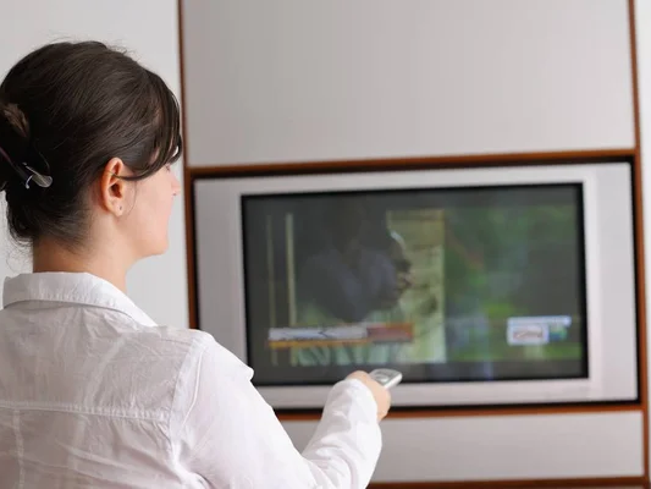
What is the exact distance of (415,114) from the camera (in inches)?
85.7

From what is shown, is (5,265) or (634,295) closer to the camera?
(5,265)

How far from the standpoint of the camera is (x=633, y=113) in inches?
84.9

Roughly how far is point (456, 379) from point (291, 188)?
0.62 m

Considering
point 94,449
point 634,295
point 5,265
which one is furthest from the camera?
point 634,295

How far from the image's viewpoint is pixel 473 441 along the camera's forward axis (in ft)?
7.12

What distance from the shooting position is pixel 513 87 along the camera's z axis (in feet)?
7.10

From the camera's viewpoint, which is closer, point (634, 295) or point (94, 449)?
point (94, 449)

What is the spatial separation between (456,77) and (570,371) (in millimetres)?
769

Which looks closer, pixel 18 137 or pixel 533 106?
pixel 18 137

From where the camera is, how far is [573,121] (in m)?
2.16

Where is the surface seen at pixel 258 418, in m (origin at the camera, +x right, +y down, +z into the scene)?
(-0.06, 0.14, 0.74)

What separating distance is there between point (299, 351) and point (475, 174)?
0.61 metres

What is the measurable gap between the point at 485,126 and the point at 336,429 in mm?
1371

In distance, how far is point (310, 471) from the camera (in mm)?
822

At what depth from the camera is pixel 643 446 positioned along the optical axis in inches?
84.9

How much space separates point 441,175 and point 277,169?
0.40m

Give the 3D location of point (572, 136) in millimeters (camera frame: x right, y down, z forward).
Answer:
(594, -261, 2161)

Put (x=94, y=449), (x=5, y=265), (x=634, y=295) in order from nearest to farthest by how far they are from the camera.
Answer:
1. (x=94, y=449)
2. (x=5, y=265)
3. (x=634, y=295)

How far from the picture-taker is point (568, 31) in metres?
2.16

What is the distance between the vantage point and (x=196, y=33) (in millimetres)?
2205

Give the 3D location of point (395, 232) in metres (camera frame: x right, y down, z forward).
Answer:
(0.17, -0.03, 2.21)

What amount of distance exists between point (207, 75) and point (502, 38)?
73 cm
